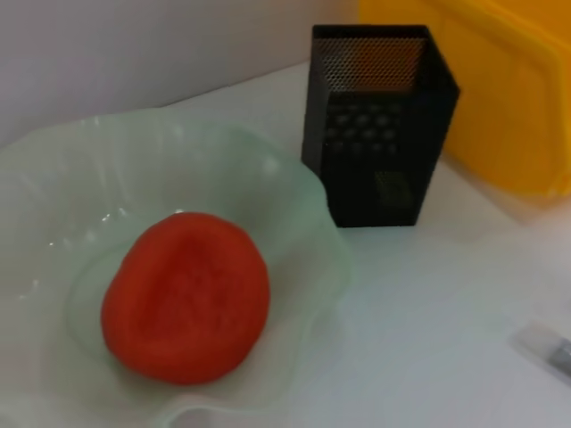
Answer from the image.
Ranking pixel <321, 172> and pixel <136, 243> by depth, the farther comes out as pixel <321, 172>.
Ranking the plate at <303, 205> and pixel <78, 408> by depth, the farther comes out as the plate at <303, 205>.
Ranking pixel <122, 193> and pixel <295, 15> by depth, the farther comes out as pixel <295, 15>.
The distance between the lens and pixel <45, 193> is 0.33 m.
